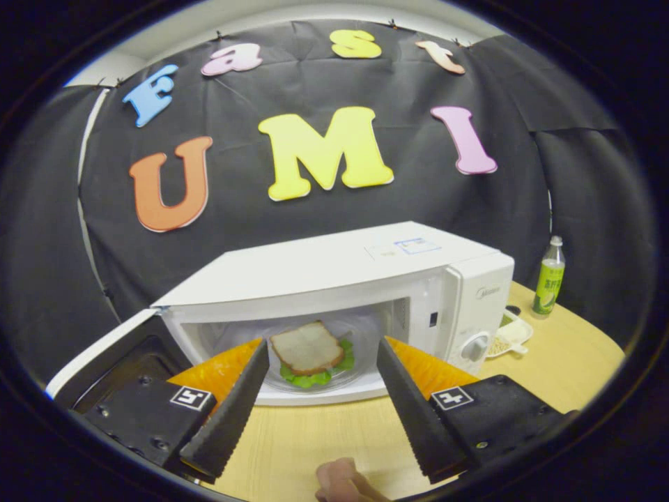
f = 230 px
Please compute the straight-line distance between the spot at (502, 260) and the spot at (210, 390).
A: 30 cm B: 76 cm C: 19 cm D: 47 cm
A
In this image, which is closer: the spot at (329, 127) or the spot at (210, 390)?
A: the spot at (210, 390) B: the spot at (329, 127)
A
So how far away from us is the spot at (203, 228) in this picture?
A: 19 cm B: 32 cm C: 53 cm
C
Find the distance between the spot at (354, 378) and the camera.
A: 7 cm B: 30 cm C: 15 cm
B
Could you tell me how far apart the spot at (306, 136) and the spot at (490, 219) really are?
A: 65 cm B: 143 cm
A
